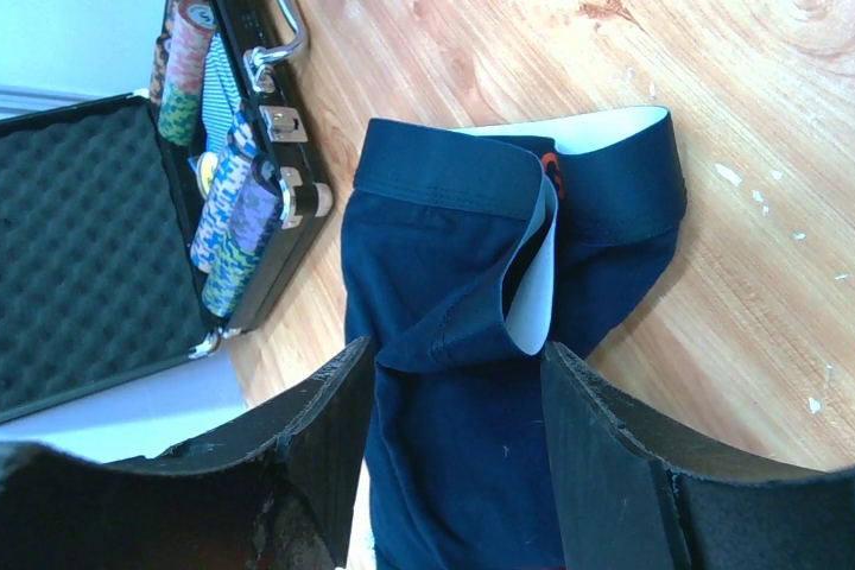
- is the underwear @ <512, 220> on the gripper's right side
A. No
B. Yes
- B. Yes
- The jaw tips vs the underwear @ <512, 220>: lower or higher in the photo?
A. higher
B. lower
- B. lower
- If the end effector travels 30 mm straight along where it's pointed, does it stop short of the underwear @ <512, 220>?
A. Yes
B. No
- A. Yes
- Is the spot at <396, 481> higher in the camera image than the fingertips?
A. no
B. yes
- A. no
